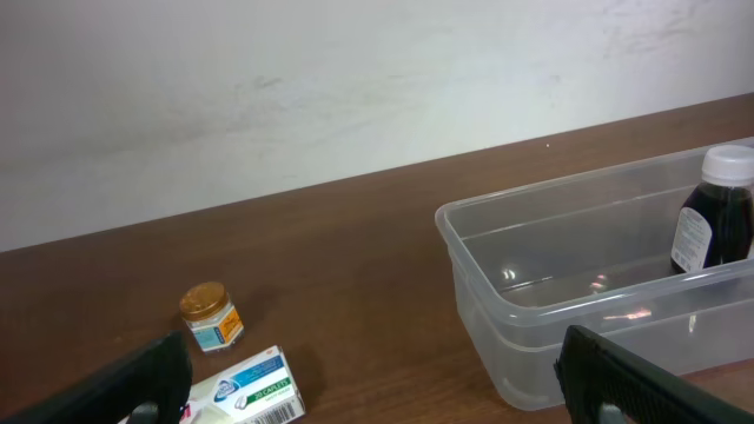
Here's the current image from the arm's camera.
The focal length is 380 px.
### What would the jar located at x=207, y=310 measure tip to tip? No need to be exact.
approximately 0.06 metres

